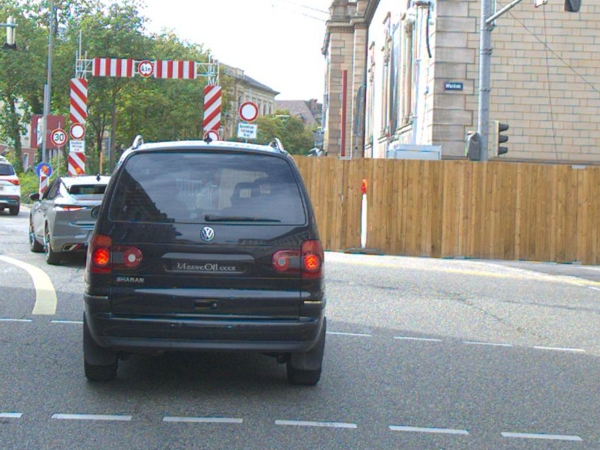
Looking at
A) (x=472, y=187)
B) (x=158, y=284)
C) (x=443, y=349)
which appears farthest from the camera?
(x=472, y=187)

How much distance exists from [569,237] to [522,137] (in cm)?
568

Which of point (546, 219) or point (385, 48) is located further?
point (385, 48)

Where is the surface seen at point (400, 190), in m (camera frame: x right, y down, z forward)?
(2.17, -0.72, 23.53)

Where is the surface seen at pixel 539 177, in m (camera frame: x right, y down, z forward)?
(5.11, -0.99, 23.52)

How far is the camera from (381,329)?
1133 centimetres

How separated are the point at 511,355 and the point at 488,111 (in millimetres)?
17191

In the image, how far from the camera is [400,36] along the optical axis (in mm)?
37489

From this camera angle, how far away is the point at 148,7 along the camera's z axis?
2223 inches

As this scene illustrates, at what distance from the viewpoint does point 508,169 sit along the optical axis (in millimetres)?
23488

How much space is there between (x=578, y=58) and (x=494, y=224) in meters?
7.12

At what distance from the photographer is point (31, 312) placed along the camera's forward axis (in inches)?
454

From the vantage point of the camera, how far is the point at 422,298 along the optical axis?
14819 mm

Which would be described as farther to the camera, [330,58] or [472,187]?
[330,58]

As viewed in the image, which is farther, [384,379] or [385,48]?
[385,48]

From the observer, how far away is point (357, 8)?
56850 mm

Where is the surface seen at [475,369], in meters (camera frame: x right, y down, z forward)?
(1.45, 1.14, 9.14)

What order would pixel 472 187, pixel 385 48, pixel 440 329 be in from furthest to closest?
1. pixel 385 48
2. pixel 472 187
3. pixel 440 329

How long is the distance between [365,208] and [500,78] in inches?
286

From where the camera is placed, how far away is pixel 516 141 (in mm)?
28689

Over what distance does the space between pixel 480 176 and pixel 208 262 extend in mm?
17025

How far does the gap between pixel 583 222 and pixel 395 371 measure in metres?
15.8

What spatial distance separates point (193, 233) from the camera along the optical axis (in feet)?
22.8
